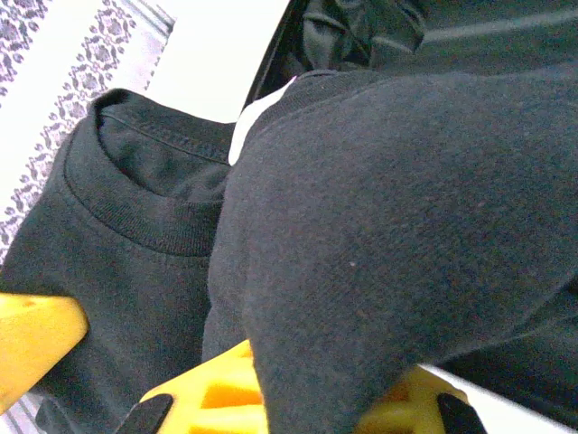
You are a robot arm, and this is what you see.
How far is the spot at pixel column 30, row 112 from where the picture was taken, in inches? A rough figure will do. It's about 24 inches away.
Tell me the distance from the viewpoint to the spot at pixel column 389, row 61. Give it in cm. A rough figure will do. Somewhere near 36 centimetres.
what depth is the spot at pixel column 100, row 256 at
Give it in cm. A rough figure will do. About 14 centimetres from the camera.
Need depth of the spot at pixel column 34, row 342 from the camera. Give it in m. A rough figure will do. Around 0.12 metres.
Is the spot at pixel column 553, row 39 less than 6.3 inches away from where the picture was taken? No
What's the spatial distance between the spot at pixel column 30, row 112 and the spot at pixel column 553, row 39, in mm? Roughly 728 millimetres.
